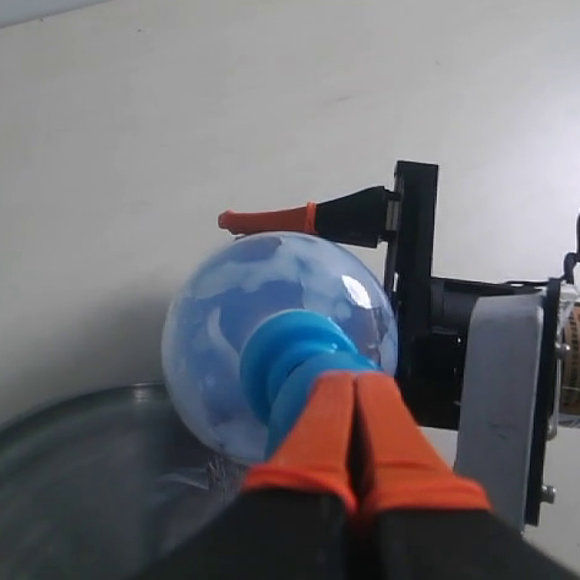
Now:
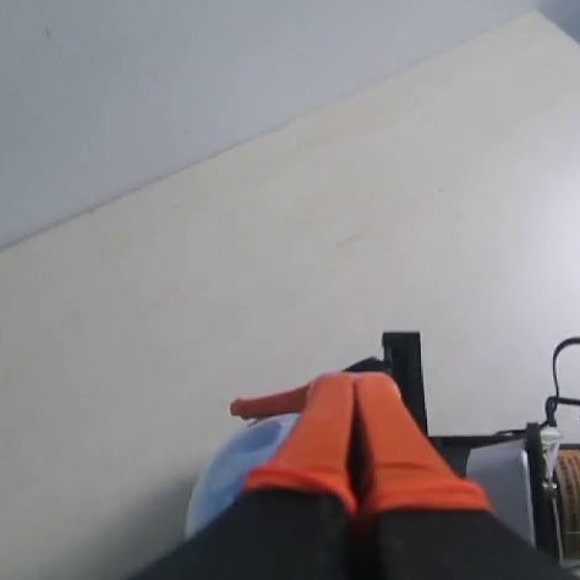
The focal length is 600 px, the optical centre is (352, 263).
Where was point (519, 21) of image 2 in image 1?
out of view
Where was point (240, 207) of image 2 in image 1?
[217, 23]
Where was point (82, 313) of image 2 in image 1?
[24, 115]
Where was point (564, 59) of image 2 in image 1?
out of view
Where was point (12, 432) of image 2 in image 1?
out of view
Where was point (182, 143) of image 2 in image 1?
out of view
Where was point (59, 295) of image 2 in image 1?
out of view
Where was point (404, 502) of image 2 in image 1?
on the gripper
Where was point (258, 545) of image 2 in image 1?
on the gripper
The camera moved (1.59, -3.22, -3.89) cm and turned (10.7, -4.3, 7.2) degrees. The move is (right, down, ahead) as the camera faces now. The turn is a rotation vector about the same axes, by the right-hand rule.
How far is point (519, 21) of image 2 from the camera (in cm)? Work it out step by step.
Same point in image 1: out of view, so can't triangulate
Depth by eye ≈ 83.5 cm
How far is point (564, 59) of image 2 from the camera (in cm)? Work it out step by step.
Same point in image 1: out of view, so can't triangulate
Depth by eye ≈ 80.6 cm
